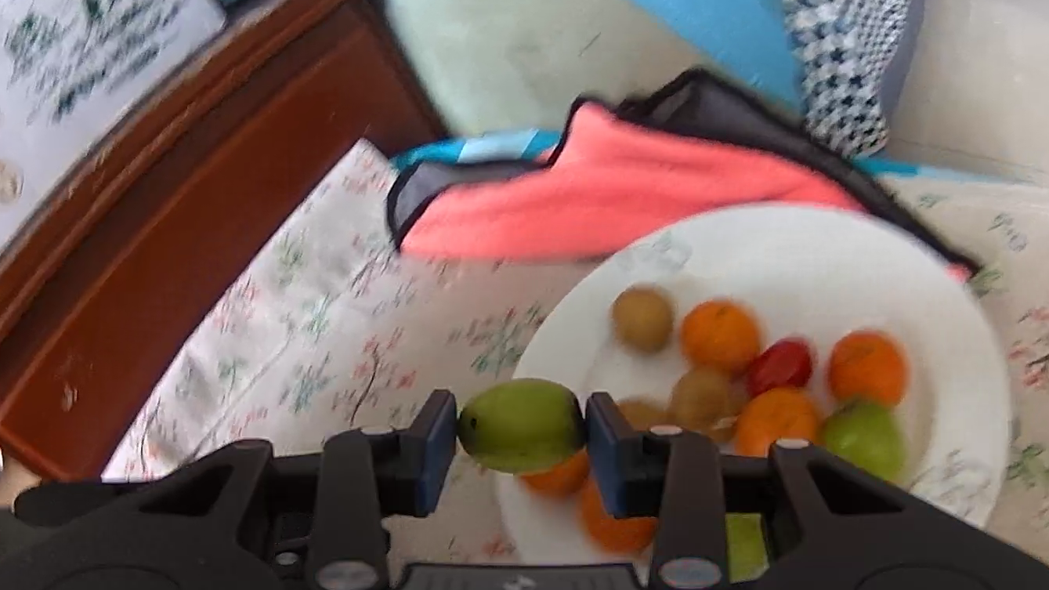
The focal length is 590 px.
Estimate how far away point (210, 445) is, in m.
0.337
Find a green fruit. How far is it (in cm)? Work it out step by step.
Location: (522, 425)
Endpoints: (509, 381), (532, 473)
Size in pixels = √((532 − 509)² + (473 − 381)²) = 95 px
Real size ≈ 2.2 cm
Depth = focal length × real size ÷ size in pixels = 590 × 2.2 ÷ 95 = 13.7 cm
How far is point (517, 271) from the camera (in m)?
0.333
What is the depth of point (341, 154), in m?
0.446
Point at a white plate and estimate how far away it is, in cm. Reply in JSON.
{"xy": [942, 290], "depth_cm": 18.8}
